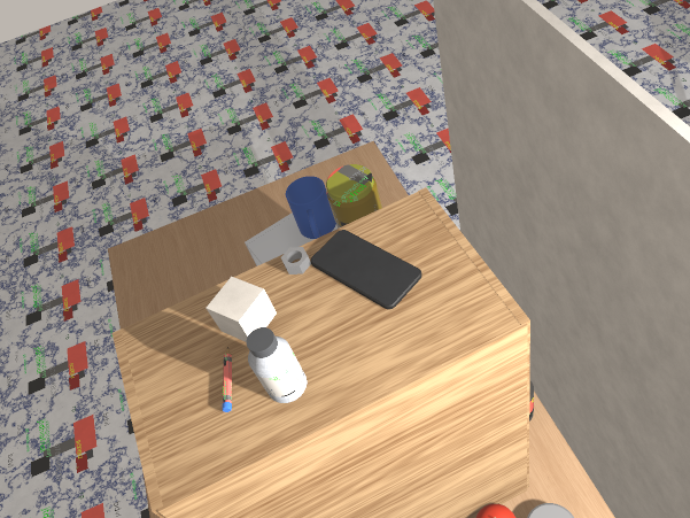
Q1. How far away does the spot at pixel (253,450) sit from the point where this was shot (centimetres)?
A1. 70.5

Q2. The nut at (293,256): less than 200 cm from camera?
A2. Yes

Q3. Give me the range from the camera to the pencil at (227,381). Answer in centimetres.
A3. 75.8

